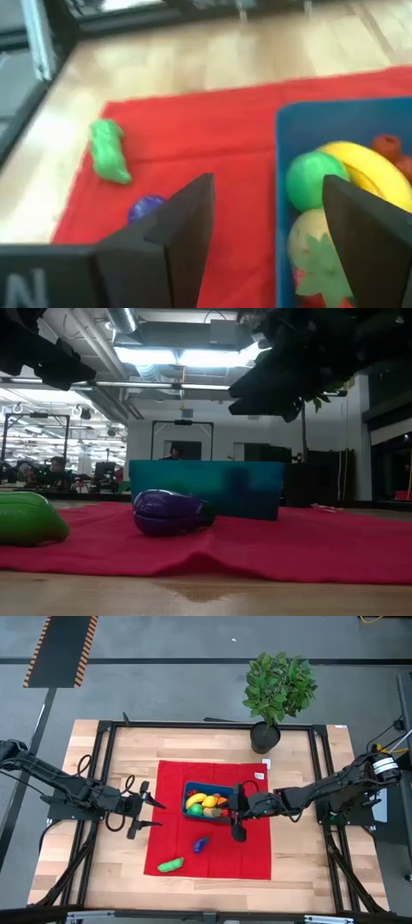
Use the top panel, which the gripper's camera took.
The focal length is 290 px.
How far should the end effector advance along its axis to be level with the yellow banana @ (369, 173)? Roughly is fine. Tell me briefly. Close to 0.10 m.
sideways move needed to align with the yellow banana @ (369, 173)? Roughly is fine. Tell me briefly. Best guess: 0.09 m to the right.
